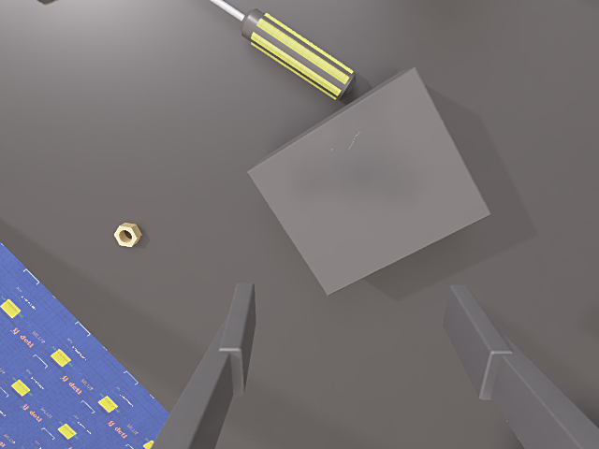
- Please tell me the depth of the nut located at (124,238) as seen from the camera.
- ~32.3 centimetres.
- How far away from the viewer does the box located at (370,183) sit?
- ~23.0 centimetres.
- I want the one farther from the camera, the screwdriver located at (294,51) or pixel (190,253).
- Pixel (190,253).
- depth of pixel (344,214)
- ~23.7 centimetres.
- how far away is pixel (571,398) from the camera in this shot
- ~32.8 centimetres.
